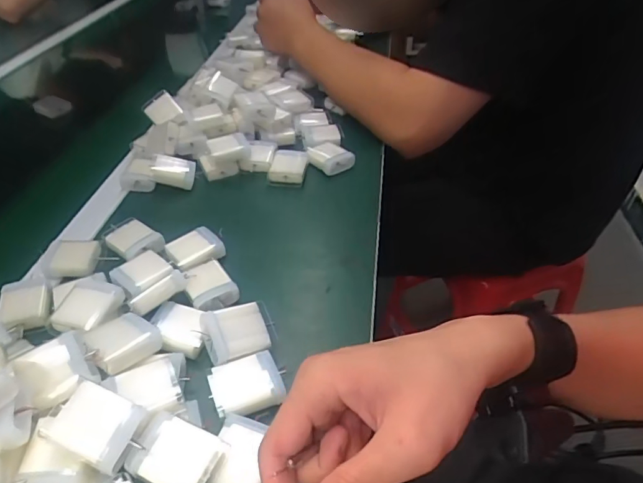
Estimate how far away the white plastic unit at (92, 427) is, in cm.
27.9
